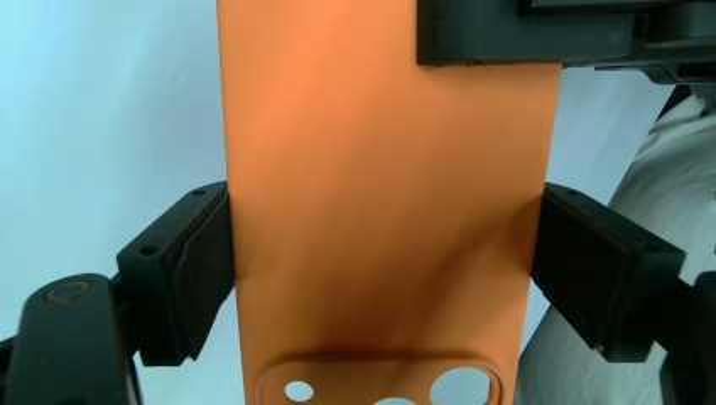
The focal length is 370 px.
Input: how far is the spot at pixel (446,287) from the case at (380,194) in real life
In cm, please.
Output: 2.8 centimeters
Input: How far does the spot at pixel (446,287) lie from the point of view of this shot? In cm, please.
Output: 8.7 centimeters
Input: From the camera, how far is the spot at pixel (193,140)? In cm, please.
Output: 18.4 centimeters
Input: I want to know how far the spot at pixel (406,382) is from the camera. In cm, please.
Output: 9.3 centimeters
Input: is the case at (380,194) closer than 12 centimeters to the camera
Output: yes
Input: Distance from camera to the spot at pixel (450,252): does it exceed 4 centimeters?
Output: yes
